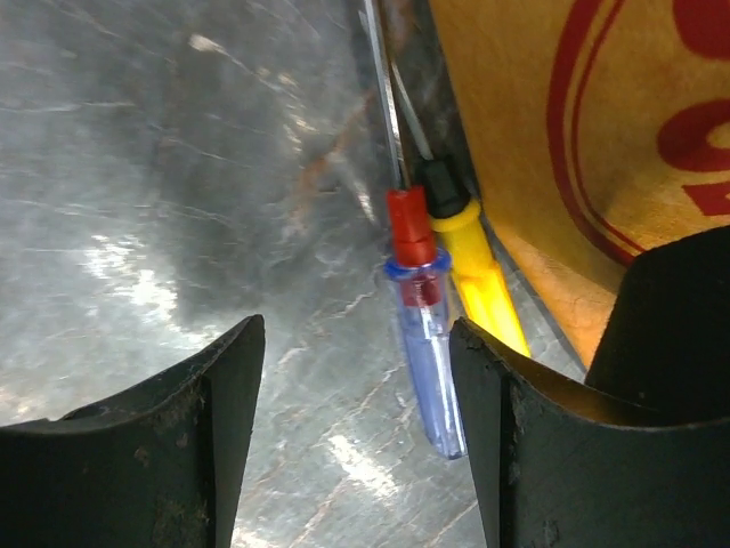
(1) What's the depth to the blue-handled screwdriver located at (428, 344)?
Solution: 6.6 inches
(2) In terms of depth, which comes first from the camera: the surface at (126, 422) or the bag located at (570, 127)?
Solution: the surface at (126, 422)
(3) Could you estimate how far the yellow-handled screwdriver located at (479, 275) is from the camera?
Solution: 6.4 inches
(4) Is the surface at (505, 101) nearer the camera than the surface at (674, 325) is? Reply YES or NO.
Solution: NO
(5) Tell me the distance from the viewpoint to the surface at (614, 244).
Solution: 4.2 inches
